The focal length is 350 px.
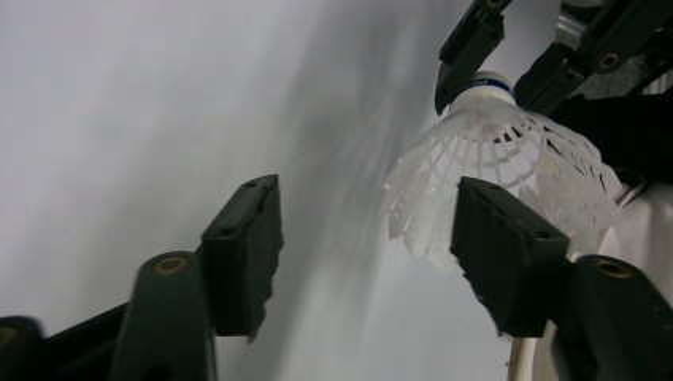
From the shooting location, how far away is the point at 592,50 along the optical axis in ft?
0.397

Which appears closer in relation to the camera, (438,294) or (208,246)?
(208,246)

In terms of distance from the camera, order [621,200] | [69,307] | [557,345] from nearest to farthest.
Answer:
[557,345], [69,307], [621,200]

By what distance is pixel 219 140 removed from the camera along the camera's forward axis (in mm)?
184

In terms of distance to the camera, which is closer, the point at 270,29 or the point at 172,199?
the point at 172,199

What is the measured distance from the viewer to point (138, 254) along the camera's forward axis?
16.4 centimetres

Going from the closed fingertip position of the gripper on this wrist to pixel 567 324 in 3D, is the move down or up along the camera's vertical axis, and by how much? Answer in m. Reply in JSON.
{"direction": "down", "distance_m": 0.018}

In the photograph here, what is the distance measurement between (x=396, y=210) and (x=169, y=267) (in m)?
0.083

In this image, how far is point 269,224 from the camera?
0.091 m

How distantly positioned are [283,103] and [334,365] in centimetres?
14.2

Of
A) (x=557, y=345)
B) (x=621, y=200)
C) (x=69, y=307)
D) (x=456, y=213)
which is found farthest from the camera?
(x=621, y=200)

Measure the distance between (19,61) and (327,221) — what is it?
0.573 ft

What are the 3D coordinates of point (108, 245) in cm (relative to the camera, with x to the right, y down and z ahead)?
(-10.8, 2.6, 16.3)

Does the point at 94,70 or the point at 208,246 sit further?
the point at 94,70

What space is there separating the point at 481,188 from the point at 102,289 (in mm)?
168

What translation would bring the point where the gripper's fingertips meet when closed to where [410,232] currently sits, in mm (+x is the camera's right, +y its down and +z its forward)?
(18, 8, 14)

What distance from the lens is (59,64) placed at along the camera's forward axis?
0.175 m

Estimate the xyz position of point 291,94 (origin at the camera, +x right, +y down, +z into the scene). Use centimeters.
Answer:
(-2.6, -5.5, 19.8)

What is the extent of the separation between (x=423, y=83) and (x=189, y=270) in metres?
0.193

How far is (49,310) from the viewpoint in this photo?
0.152m

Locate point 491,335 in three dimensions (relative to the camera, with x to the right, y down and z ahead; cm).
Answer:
(8.7, 8.2, 19.4)

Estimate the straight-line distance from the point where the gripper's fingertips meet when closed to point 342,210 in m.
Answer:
0.077

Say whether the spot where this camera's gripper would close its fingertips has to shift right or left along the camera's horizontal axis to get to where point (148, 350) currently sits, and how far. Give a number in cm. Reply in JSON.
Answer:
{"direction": "left", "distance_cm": 3.6}

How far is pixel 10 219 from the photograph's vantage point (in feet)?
0.513

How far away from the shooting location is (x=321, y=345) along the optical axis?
0.173 metres

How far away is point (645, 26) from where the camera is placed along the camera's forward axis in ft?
0.360
